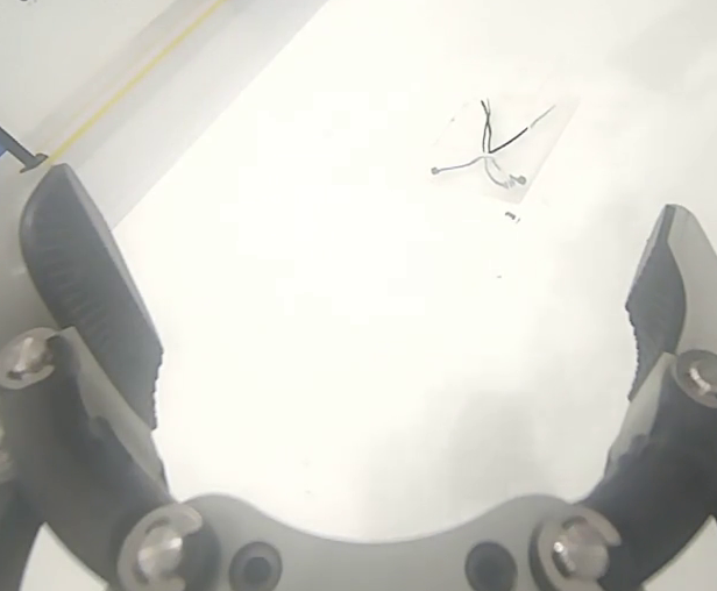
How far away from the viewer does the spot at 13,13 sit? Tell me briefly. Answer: The camera is separated from the spot at 13,13 by 95.9 in.
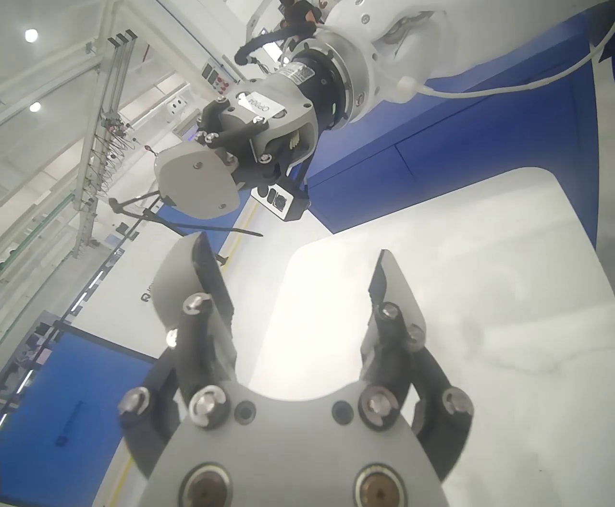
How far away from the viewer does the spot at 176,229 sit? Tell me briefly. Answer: The camera is separated from the spot at 176,229 by 115.7 in.
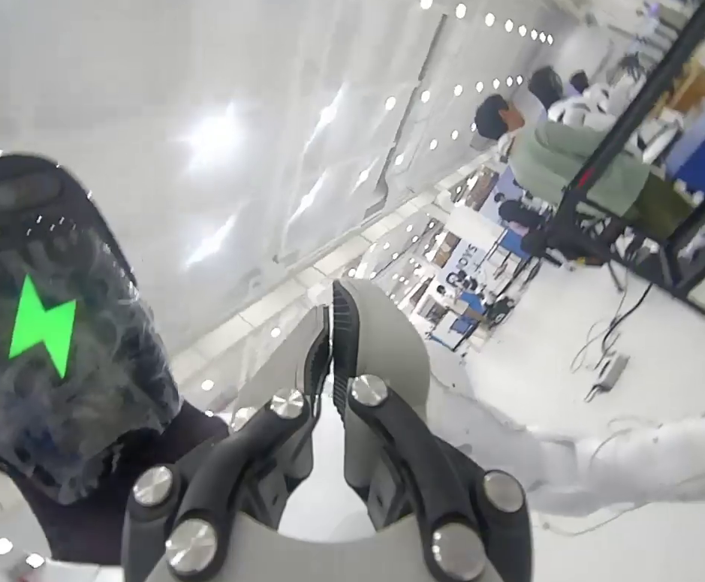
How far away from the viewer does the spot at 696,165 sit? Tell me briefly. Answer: The camera is separated from the spot at 696,165 by 52.7 in.
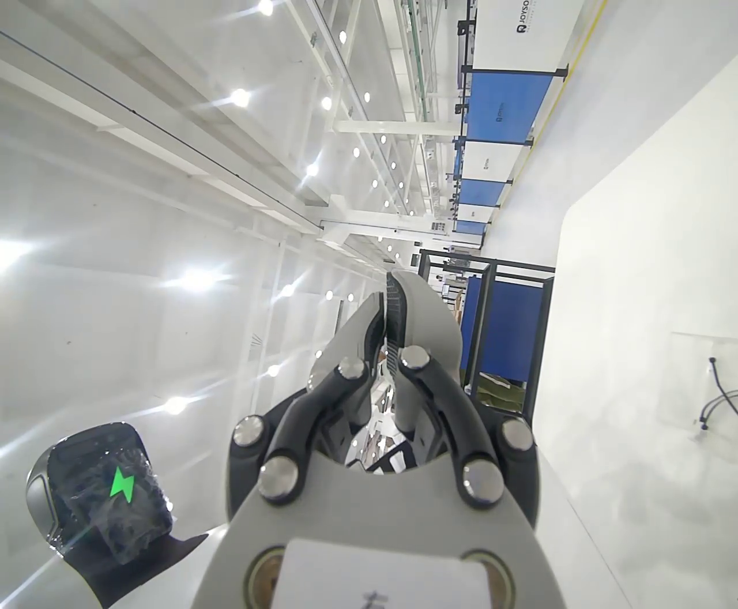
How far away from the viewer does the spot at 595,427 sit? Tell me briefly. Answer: The camera is separated from the spot at 595,427 by 16.1 in.
